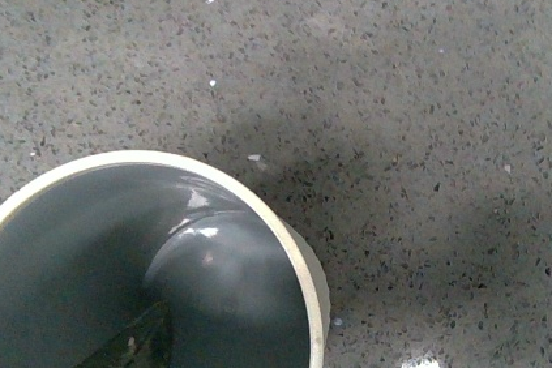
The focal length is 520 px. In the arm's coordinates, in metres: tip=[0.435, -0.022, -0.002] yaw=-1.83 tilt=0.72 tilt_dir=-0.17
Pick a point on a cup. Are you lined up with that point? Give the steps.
Cup: pixel (68, 257)
Where the gripper would land if lowered vertically: (366, 308)
Gap right in the picture: about -0.080 m
Gap up in the picture: about 0.012 m
Picture right, in the arm's axes = (cos(yaw), sin(yaw)) = (cos(-1.83), sin(-1.83)) = (-0.256, -0.967)
Picture up, in the arm's axes = (-sin(yaw), cos(yaw)) = (0.967, -0.256)
Move = gap right * picture right + gap up * picture up = -0.080 * (-0.256, -0.967) + 0.012 * (0.967, -0.256) = (0.032, 0.074) m
Goal = tip + move = (0.435, -0.022) + (0.032, 0.074) = (0.467, 0.052) m
Distance to move = sqrt(0.032^2 + 0.074^2) = 0.081 m
Lined up (within 0.02 m)? 0.081 >= 0.02, so no
